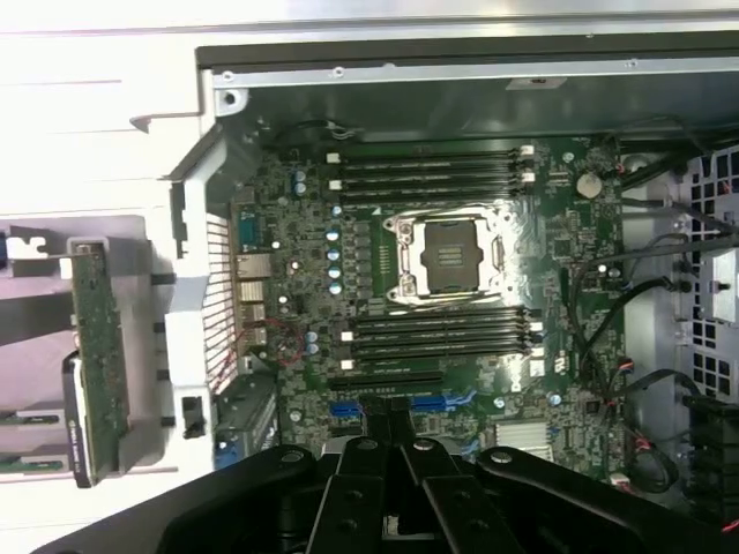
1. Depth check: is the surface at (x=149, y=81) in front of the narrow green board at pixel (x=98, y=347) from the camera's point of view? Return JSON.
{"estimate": true}
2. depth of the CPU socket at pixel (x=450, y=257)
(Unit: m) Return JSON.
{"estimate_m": 0.360}
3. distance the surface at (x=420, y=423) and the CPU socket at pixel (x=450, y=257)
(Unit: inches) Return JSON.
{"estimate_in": 5.3}
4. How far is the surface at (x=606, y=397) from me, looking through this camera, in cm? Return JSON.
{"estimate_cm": 36.8}
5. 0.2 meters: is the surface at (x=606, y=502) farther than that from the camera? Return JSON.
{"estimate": false}
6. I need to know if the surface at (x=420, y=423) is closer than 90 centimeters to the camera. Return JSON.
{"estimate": true}
